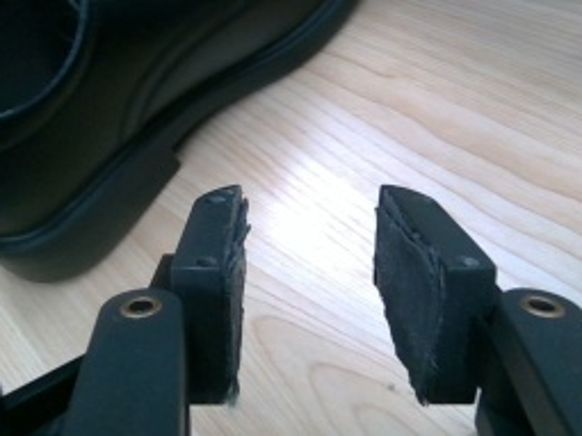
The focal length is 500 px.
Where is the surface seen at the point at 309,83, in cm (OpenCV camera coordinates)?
(0.9, -6.9, 25.1)

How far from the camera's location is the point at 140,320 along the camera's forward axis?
0.068m

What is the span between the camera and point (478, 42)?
237mm

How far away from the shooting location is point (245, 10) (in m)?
0.213

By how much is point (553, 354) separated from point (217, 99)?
0.664 feet

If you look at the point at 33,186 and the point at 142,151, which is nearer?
the point at 33,186

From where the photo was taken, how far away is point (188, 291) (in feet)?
0.247

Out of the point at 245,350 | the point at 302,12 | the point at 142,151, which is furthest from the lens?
the point at 302,12

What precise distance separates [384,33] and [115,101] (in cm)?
14.2

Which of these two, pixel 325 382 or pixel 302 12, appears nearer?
pixel 325 382

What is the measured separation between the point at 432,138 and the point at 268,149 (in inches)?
2.98

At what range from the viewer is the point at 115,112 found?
195 millimetres

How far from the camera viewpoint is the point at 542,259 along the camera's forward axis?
7.33 inches

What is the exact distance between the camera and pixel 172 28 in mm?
193

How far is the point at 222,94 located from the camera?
23.9cm

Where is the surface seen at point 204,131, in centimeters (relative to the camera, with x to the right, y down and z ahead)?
(-4.5, -4.5, 25.4)

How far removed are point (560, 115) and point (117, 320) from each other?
20.6 cm

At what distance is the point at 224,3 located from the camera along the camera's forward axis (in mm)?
204

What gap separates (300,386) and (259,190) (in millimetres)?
89

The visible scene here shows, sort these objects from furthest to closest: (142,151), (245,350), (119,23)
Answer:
(142,151) > (245,350) > (119,23)

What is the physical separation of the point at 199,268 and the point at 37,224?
0.518ft

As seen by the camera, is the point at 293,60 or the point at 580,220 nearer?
the point at 580,220

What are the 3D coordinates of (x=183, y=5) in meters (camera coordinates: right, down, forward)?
(-0.043, -0.084, 0.192)
